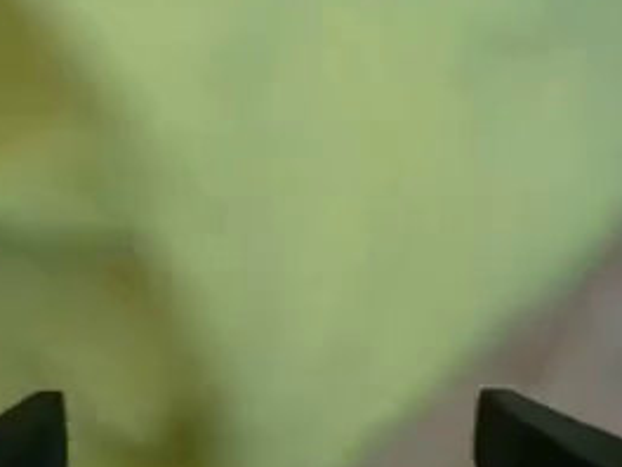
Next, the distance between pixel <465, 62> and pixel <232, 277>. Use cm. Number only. 12.3
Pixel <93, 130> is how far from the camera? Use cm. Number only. 17.0
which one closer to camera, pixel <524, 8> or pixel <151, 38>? pixel <151, 38>
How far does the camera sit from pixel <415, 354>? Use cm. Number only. 23.6
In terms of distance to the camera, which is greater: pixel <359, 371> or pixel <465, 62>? pixel <465, 62>
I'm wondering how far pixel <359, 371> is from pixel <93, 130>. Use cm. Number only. 10.2
